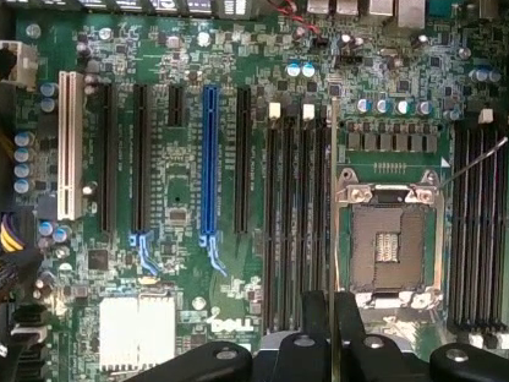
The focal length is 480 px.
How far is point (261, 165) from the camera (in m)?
0.304
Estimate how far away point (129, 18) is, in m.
0.292
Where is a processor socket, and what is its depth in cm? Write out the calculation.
Position in the image: (388, 244)
Edge pixels: (389, 184), (389, 307)
Apparent size = 307 - 184 = 123 px
Actual size ~ 8.1 cm
Distance = focal length * actual size / apparent size = 480 * 8.1 / 123 = 31.6 cm
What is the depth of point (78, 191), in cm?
28.4
